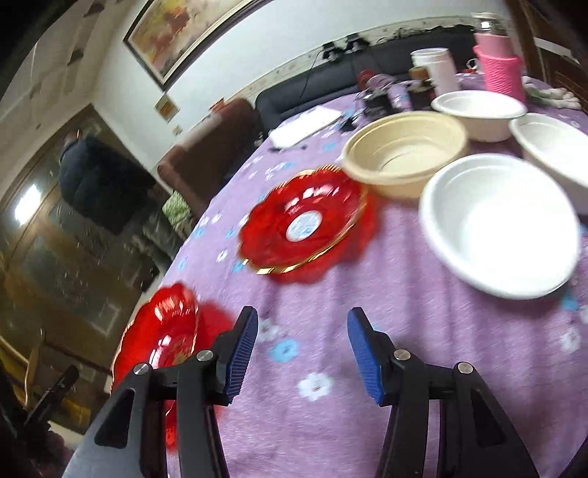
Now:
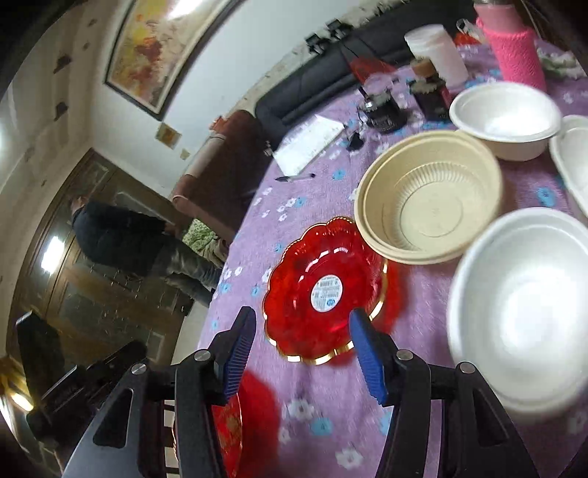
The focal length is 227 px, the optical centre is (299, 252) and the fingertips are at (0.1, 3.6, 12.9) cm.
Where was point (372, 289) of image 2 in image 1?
[347, 221]
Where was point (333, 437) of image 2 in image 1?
[297, 361]
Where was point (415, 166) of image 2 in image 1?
[399, 138]
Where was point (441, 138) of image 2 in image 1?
[423, 117]
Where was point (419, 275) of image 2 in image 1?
[392, 208]
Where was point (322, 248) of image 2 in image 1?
[305, 191]
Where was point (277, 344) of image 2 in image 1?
[249, 261]
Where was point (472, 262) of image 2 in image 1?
[438, 184]
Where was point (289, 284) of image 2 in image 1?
[268, 218]
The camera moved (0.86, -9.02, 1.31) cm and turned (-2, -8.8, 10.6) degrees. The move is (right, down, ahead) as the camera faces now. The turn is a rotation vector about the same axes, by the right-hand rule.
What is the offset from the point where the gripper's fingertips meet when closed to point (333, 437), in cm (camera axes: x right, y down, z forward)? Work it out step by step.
Match in image 1: (297, 361)
Lens distortion: too large to triangulate
Depth by eye ≈ 15.2 cm
Right of the camera ≈ 3.0 cm
Down from the camera ≈ 16.6 cm
From the fingertips = (right, down, depth) − fingertips = (3.0, 16.6, 15.2) − (0.1, 3.6, 12.9) = (2.9, 13.0, 2.3) cm
Between the fingers? no
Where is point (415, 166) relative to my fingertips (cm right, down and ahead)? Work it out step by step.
Match in image 1: (399, 138)
Lens distortion: too large to triangulate
Depth by eye ≈ 21.3 cm
Right of the camera ≈ 12.8 cm
Down from the camera ≈ -9.5 cm
From the fingertips = (right, down, depth) − fingertips = (12.8, -9.5, 21.3) − (0.1, 3.6, 12.9) = (12.7, -13.1, 8.4) cm
Between the fingers? no
